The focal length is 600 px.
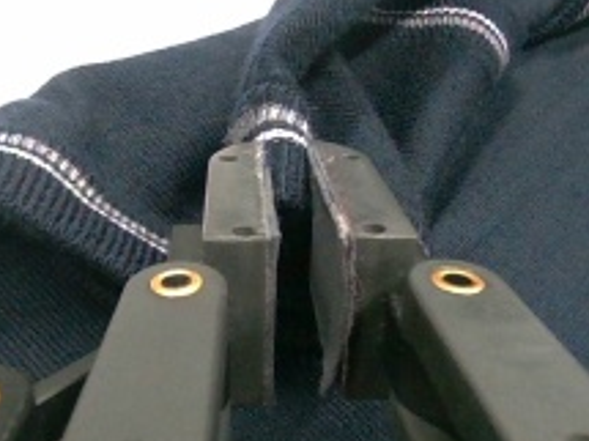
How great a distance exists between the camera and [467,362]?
0.065 m

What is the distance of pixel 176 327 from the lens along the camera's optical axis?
6.9cm

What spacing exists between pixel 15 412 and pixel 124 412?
1.1cm

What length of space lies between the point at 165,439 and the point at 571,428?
0.124 feet

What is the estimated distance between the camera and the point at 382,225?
89 millimetres

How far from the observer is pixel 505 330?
7.0 cm

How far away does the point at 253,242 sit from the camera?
85 mm

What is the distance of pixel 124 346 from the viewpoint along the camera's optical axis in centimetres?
6.5

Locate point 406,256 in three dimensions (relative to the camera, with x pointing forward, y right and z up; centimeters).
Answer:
(8.7, 1.6, -0.5)

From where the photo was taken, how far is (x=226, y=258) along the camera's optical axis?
3.33 inches

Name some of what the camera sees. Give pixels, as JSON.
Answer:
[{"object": "garment", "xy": [86, 217]}]

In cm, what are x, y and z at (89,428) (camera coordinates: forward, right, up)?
(5.4, -1.9, -2.0)

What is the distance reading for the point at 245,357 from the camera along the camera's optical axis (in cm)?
8.9
